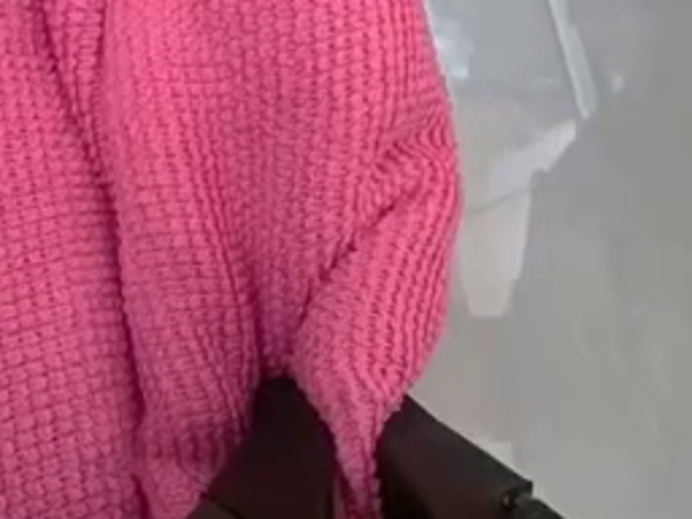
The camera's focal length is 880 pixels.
- Hey, which is nearer the camera, point <128, 158> or point <612, 414>?
= point <128, 158>
- I'm wondering how far point <82, 22> is from point <128, 158>. I need it in cm.
= 2.1
- Need the farther of point <104, 258> and point <512, 377> from the camera.
= point <512, 377>
- Checking: how far is point <363, 163> from my camera right now? I need it in cm.
= 10.3
